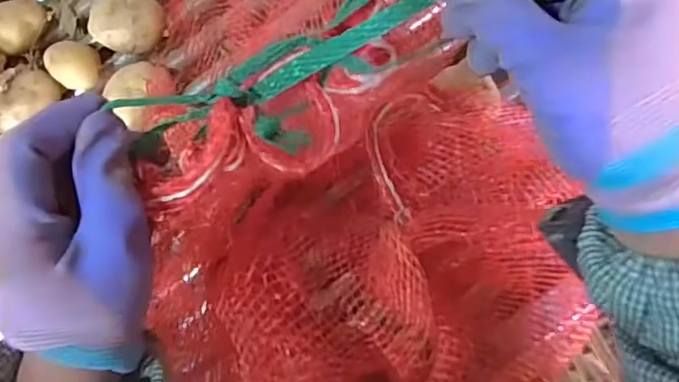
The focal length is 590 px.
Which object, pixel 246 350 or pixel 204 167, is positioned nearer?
pixel 204 167

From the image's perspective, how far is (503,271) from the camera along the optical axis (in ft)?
1.35

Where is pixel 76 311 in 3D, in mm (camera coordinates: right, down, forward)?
(-105, 48, 226)

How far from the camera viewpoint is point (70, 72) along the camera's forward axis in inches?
18.21

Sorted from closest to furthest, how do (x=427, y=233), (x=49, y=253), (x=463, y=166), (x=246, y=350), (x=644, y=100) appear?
(x=49, y=253) → (x=644, y=100) → (x=246, y=350) → (x=427, y=233) → (x=463, y=166)

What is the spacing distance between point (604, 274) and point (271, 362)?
0.15 m

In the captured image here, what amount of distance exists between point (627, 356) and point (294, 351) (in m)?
0.15

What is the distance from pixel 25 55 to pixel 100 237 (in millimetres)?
317

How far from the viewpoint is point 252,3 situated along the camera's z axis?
0.50 meters

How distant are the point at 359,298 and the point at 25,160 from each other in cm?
18.9

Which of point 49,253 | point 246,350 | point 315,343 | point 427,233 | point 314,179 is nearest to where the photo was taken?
point 49,253

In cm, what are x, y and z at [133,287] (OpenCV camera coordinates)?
(-8.8, 4.1, 24.1)

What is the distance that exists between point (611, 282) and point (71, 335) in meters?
0.23

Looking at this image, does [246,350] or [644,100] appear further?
[246,350]

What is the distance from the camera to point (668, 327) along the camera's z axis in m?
0.28

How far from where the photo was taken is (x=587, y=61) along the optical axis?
0.770ft

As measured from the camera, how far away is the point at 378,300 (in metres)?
0.33

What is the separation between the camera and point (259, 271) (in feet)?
1.00

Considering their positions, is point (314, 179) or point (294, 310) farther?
point (314, 179)

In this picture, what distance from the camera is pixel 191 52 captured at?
47.5cm

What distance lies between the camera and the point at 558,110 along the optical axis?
0.24 metres

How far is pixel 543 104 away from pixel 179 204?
6.08 inches

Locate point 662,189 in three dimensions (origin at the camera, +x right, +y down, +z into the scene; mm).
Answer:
(120, -2, 247)
